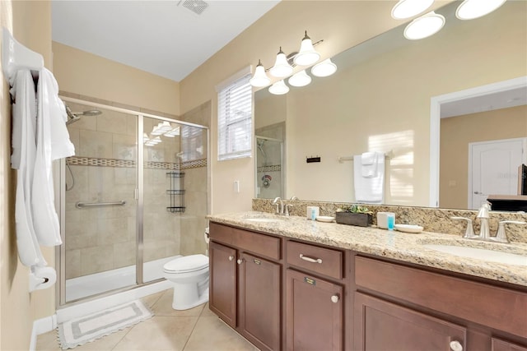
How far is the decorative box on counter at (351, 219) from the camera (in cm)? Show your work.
Edges: (335, 218), (372, 220)
Actual span ≈ 23.3 cm
Span in the image = sqrt((372 - 335)^2 + (220 - 218)^2) = 37 px
Focal length ≈ 230 px
Distance from the camera = focal length * actual span / span in the image = 230 * 23.3 / 37 = 144.8 cm
